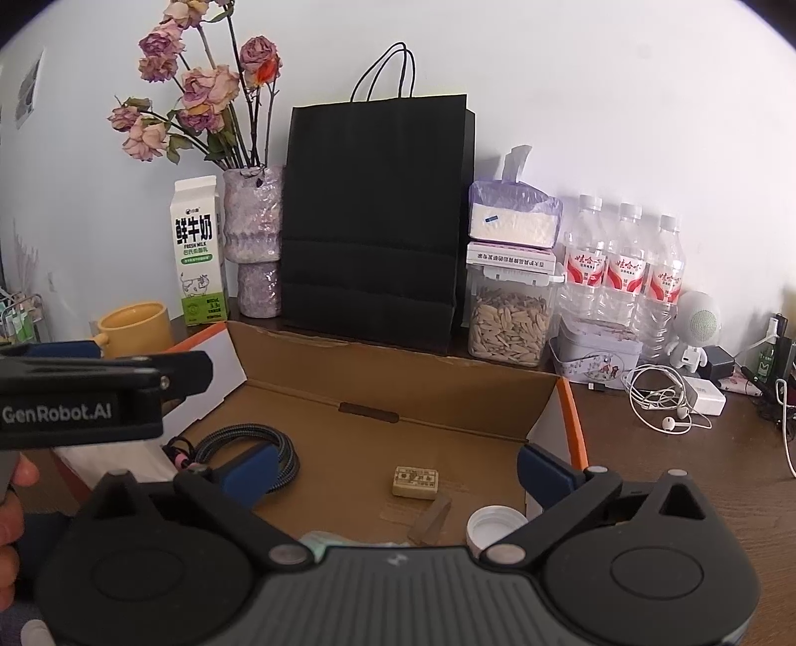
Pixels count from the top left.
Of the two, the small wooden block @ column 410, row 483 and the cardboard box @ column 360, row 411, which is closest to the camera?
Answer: small wooden block
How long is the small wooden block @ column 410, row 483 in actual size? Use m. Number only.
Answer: 0.032
